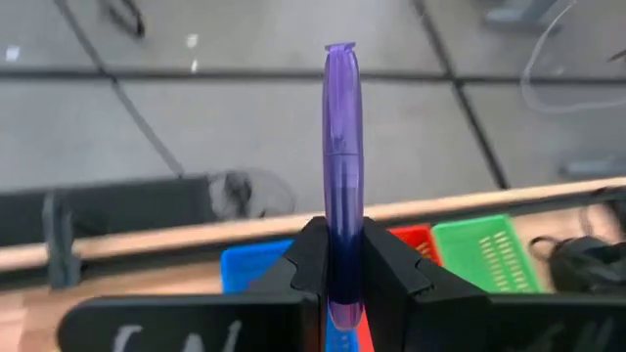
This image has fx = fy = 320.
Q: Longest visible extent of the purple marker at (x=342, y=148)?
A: 8.6cm.
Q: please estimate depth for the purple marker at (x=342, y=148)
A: 9.2cm.
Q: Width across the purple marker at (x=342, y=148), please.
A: 1.2cm.
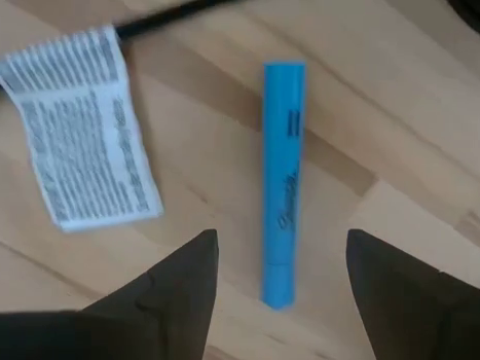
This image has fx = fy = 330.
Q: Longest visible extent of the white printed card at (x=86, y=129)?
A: 8.7cm.
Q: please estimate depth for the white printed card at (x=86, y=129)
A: 15.1cm.
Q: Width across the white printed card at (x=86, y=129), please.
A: 5.2cm.
